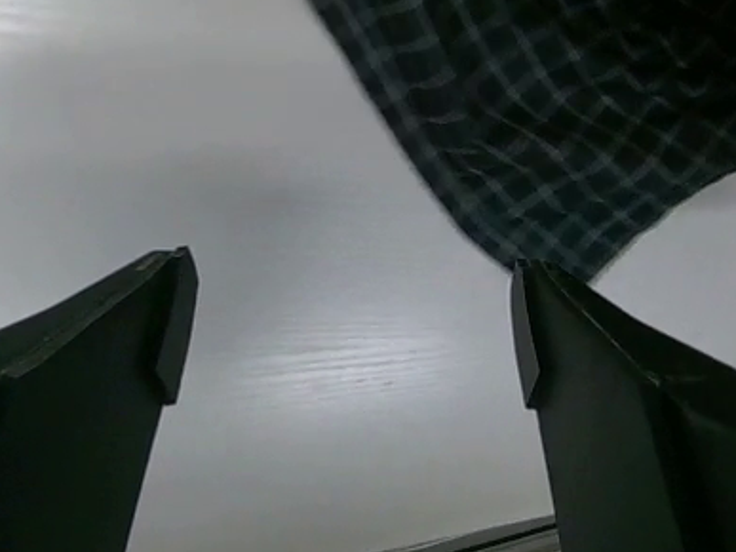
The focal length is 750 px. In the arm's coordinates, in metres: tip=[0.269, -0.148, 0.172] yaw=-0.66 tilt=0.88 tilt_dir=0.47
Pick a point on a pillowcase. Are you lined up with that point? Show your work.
Pillowcase: pixel (569, 12)
Where the gripper would land, going straight down: (167, 185)
Gap right in the image ≈ 0.180 m
Gap up in the image ≈ 0.075 m
Image right, in the arm's axes = (cos(yaw), sin(yaw)) = (cos(-0.66), sin(-0.66)) = (0.790, -0.613)
Image up, in the arm's axes = (-sin(yaw), cos(yaw)) = (0.613, 0.790)
Move = gap right × image right + gap up × image up = 0.180 × (0.790, -0.613) + 0.075 × (0.613, 0.790) = (0.188, -0.051) m
Goal = tip + move = (0.269, -0.148) + (0.188, -0.051) = (0.457, -0.199) m
Length of the move = √(0.188² + (-0.051)²) = 0.195 m
Lined up (within 0.02 m)? 0.195 ≥ 0.02, so no
